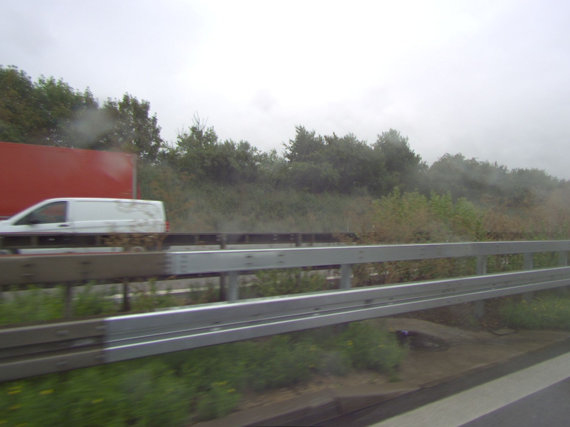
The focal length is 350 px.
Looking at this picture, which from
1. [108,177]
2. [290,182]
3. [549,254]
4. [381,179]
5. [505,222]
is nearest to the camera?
[549,254]

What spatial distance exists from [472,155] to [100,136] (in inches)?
1757

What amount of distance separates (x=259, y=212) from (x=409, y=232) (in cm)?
2423

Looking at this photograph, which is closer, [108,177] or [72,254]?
[72,254]

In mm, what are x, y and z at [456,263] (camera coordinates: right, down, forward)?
(3225, 906, 6571)

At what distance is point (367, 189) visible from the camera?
39761mm

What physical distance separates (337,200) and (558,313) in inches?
1160

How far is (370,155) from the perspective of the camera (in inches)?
1508

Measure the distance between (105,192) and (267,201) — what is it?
17.7m

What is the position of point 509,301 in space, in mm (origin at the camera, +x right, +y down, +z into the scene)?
(3419, 1283, 5294)

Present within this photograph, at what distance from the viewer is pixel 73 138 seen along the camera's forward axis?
26589 millimetres

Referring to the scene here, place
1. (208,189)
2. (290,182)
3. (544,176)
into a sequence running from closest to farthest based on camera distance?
(208,189)
(290,182)
(544,176)

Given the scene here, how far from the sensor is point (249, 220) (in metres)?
27.3

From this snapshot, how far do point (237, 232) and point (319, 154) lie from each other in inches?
1279

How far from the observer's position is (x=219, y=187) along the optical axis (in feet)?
96.6

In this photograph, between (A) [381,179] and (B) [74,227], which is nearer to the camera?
(B) [74,227]

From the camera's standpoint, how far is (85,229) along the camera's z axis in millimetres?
9956

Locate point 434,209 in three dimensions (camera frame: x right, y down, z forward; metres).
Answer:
(3.07, -0.07, 7.17)

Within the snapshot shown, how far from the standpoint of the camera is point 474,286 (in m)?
4.65

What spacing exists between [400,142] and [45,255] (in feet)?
146

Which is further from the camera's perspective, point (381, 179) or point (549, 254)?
point (381, 179)

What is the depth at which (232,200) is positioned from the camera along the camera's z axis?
2851 cm

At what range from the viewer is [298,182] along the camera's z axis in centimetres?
3762
